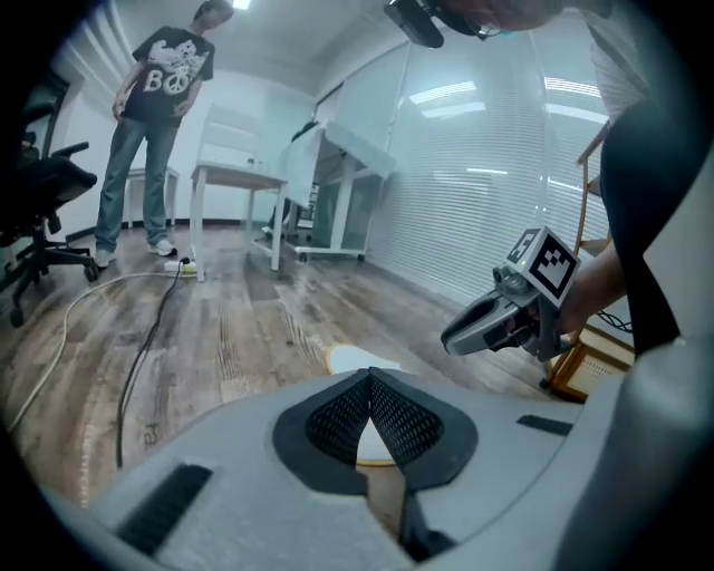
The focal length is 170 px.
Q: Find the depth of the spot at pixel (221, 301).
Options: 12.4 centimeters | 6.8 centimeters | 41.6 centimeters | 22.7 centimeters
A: 41.6 centimeters
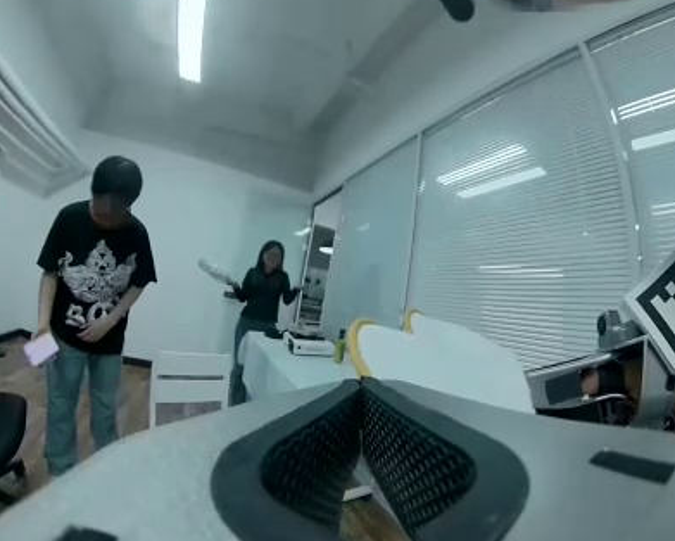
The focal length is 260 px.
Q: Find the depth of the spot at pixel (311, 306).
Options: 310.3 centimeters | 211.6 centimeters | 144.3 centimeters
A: 310.3 centimeters
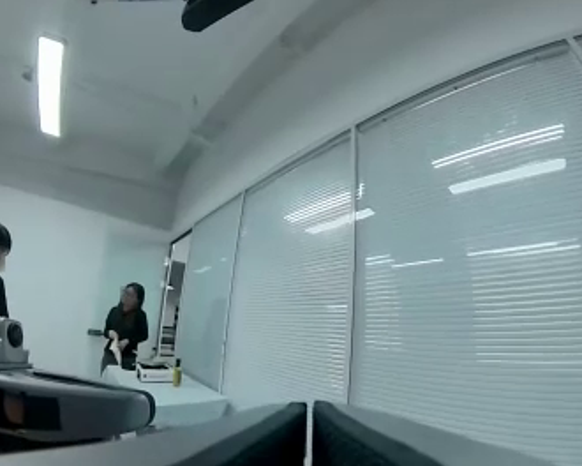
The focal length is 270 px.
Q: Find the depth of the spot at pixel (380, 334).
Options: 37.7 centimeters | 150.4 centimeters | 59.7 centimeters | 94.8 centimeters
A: 94.8 centimeters
